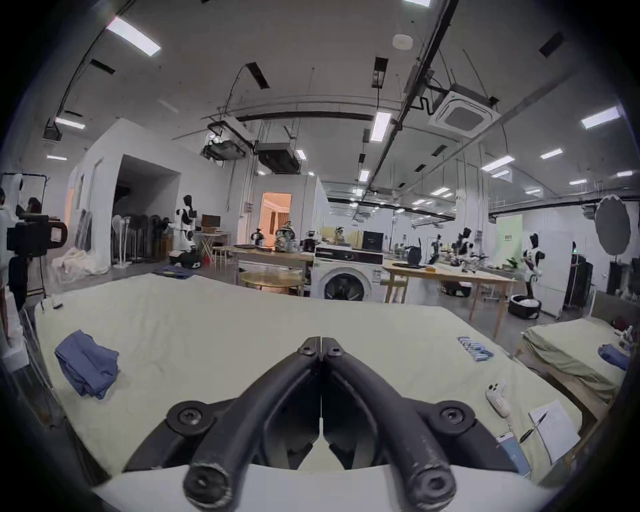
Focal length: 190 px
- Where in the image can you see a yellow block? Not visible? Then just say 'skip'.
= skip
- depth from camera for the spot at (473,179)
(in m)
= 4.95
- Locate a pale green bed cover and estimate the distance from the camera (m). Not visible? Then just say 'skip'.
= (243,328), 0.65 meters
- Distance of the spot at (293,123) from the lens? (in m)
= 6.14
